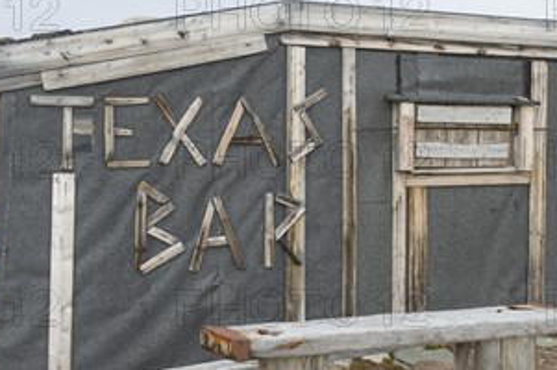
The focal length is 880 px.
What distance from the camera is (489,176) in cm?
897

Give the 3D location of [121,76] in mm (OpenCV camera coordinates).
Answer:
(-1299, -898, 7535)

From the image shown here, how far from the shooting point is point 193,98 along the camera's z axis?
7821mm

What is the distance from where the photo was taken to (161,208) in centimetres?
771

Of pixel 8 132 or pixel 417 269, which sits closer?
pixel 8 132

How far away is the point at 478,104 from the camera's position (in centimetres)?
880

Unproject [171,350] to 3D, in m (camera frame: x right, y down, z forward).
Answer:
(-0.93, 1.45, 7.81)

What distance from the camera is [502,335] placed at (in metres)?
5.62

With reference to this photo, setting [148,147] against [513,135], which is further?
[513,135]

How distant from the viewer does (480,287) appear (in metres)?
8.97

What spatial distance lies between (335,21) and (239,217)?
2011 millimetres

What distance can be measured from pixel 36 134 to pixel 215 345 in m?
2.99

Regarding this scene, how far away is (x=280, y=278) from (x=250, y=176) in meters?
0.99

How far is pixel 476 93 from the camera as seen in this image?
29.1 feet

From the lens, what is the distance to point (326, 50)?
824 cm

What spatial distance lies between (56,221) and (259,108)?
79.9 inches

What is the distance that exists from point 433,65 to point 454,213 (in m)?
1.50

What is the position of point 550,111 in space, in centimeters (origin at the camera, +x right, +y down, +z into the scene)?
(289, -78, 923)

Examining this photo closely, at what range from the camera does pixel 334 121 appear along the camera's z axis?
8.34 m

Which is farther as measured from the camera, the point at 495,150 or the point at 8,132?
the point at 495,150

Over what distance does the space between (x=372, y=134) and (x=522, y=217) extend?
1974mm
